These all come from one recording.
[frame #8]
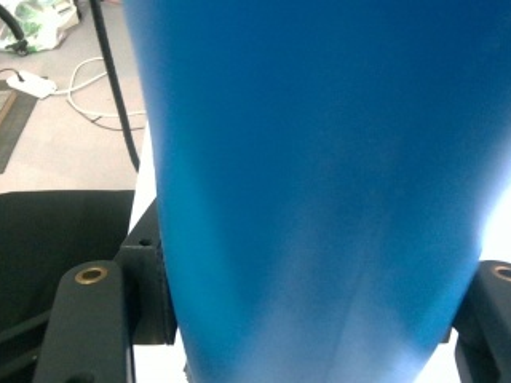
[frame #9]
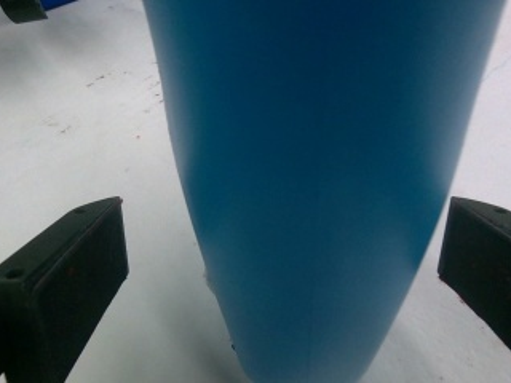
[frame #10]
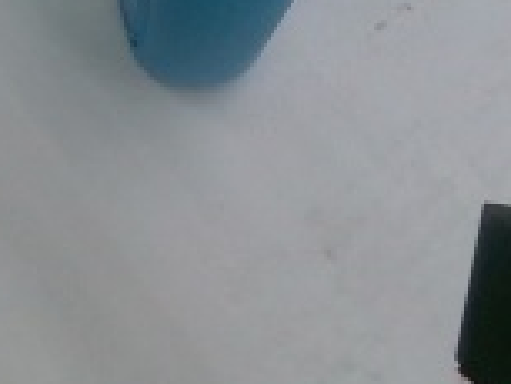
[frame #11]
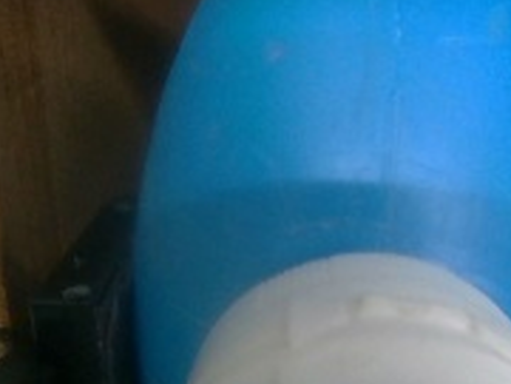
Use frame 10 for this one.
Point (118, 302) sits 1 ft from the camera.
